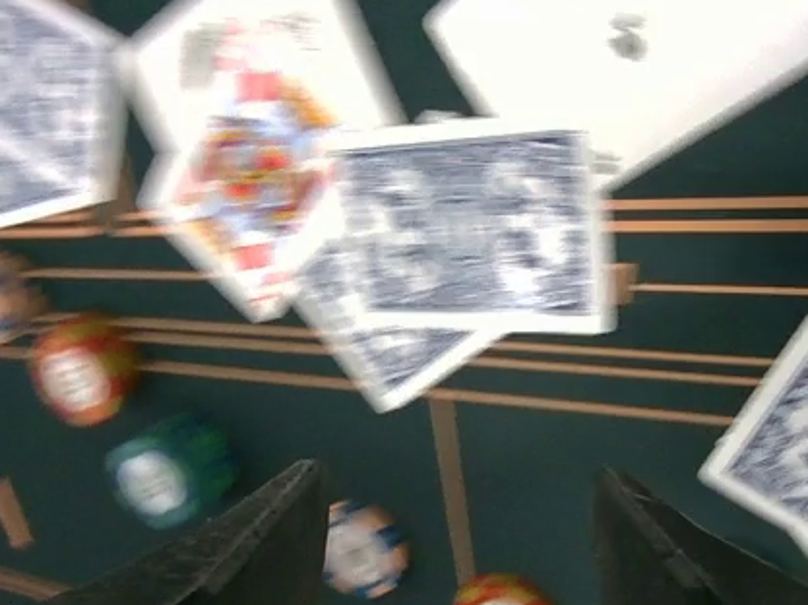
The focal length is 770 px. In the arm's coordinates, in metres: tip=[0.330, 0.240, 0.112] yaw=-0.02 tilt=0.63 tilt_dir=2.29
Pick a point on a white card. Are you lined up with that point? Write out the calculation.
White card: pixel (642, 28)
Where the gripper would land, going straight down: (600, 333)
Offset right in the image ~ 0.006 m
Offset up in the image ~ 0.083 m
Image right, in the arm's axes = (cos(yaw), sin(yaw)) = (cos(-0.02), sin(-0.02)) = (1.000, -0.020)
Image up, in the arm's axes = (-sin(yaw), cos(yaw)) = (0.020, 1.000)
Move = offset right * image right + offset up * image up = 0.006 * (1.000, -0.020) + 0.083 * (0.020, 1.000) = (0.008, 0.083) m
New position = tip + move = (0.330, 0.240) + (0.008, 0.083) = (0.338, 0.323) m
Distance to move = sqrt(0.008**2 + 0.083**2) = 0.083 m
Lined up (within 0.02 m)? 0.083 >= 0.02, so no
